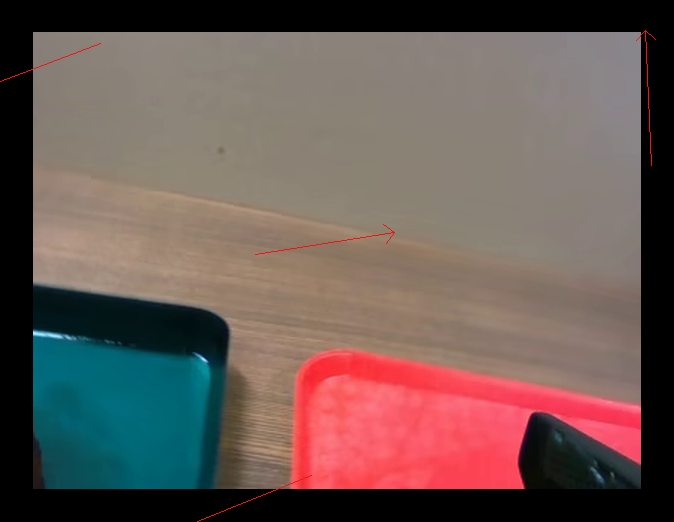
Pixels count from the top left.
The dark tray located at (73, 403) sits 0.25 meters from the gripper's fingertips.
